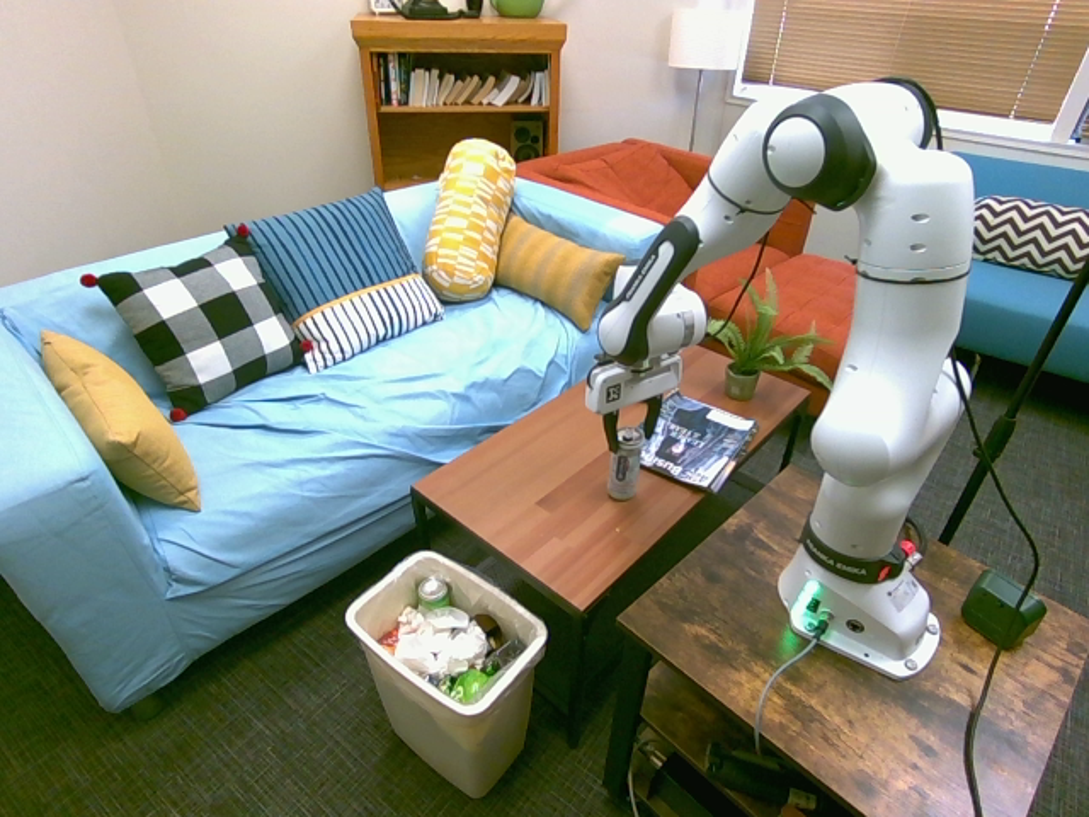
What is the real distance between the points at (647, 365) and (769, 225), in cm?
34.3
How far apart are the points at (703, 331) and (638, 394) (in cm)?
19.3
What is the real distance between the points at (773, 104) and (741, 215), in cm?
12.8
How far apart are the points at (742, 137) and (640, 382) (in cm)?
48.3
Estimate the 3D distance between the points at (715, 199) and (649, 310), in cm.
17.2
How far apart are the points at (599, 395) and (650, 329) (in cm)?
19.5
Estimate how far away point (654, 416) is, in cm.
125.5
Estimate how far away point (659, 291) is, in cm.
92.5
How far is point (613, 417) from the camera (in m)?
1.195
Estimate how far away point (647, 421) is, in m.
1.276
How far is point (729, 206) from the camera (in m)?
0.842
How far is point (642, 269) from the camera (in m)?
0.939
